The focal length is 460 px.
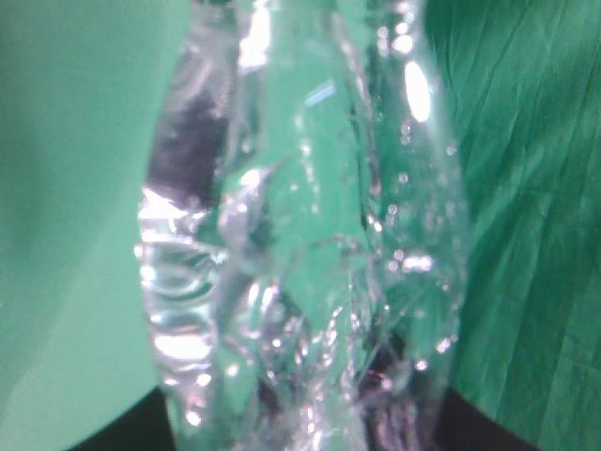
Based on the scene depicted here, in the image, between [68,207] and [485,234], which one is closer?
[68,207]

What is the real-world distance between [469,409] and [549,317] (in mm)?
304

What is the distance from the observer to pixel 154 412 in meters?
0.073

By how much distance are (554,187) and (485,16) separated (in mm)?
146

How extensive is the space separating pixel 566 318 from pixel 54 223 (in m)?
0.332

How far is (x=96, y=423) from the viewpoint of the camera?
231 mm

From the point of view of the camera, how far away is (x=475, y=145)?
36.3cm

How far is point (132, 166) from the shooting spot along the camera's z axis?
21.0 cm

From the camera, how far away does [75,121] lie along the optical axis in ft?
0.592

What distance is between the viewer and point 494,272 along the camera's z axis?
0.353m

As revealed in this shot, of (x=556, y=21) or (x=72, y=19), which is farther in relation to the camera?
(x=556, y=21)

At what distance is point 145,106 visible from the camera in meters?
0.210

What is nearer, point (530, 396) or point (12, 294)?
point (12, 294)

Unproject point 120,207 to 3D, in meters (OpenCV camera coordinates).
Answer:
(-0.082, -0.001, 0.208)

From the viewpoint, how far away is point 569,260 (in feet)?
1.100

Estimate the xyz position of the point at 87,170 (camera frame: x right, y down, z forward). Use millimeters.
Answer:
(-88, -16, 189)
